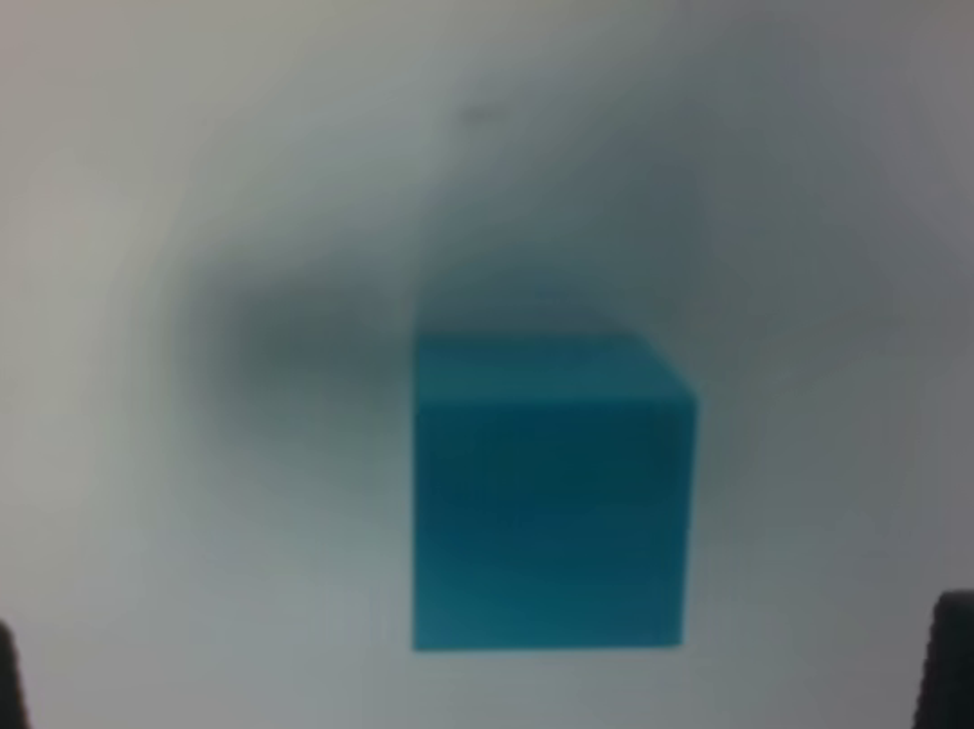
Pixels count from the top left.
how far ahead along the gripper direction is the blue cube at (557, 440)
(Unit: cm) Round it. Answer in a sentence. Moving straight along its axis, the tool tip reaches the level of the blue cube at (557, 440) after 5 cm.
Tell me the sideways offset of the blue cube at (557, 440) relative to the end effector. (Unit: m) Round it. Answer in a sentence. The horizontal offset in the image from the tool tip to the blue cube at (557, 440) is 0.02 m to the right.
